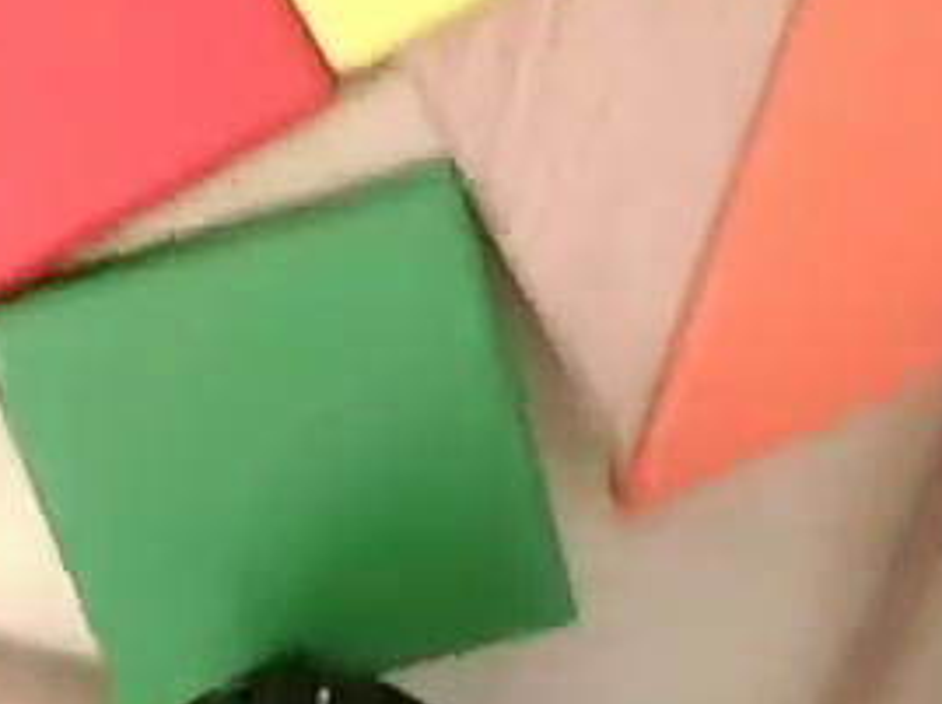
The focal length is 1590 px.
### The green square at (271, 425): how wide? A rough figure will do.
4 centimeters wide.

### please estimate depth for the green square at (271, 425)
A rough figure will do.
The camera is 12 centimeters from the green square at (271, 425).

